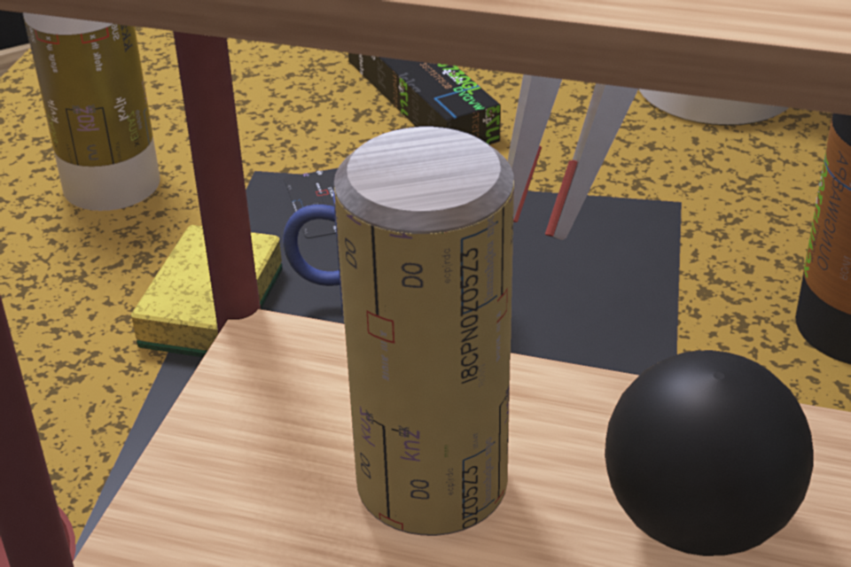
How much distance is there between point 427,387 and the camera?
0.42m

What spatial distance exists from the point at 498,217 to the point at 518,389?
14.3 cm

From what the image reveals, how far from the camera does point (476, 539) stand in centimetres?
46.3

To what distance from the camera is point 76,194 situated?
1047 mm

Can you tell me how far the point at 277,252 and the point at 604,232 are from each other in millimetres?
241

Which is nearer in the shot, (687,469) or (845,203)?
(687,469)

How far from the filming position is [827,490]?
1.567ft

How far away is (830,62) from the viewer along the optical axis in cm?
26.0

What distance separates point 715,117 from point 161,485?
744 millimetres

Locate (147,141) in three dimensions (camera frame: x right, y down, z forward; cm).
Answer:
(-21.2, -10.9, 104.4)

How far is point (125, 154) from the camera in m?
1.03

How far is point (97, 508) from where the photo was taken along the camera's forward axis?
2.639 feet

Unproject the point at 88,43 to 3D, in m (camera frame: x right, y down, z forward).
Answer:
(-0.238, -0.169, 0.965)

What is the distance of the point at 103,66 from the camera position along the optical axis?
979mm

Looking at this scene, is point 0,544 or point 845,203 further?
point 845,203

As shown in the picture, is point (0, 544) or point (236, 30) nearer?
point (236, 30)

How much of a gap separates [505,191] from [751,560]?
157mm
